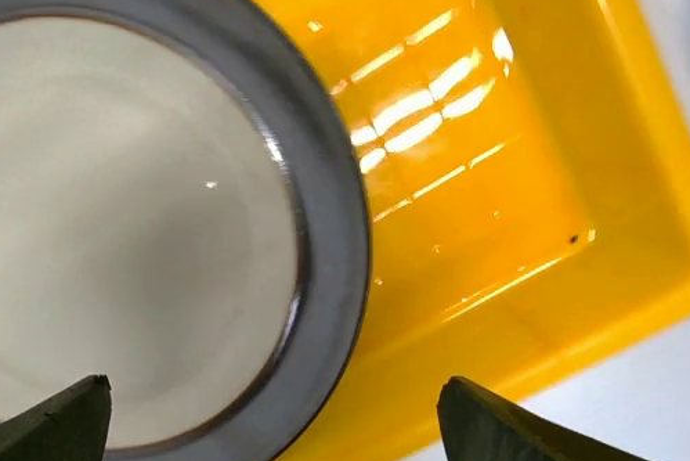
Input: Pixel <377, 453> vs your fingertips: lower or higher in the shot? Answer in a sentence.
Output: In the shot, pixel <377, 453> appears lower than the fingertips.
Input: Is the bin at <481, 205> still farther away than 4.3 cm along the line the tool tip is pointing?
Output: Yes.
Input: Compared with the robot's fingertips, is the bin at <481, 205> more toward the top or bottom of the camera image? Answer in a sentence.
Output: The bin at <481, 205> is nearer the top of the camera image than the robot's fingertips.
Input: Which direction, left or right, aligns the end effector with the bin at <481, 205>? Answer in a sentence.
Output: The lateral correction needed for the bin at <481, 205> is to the right.
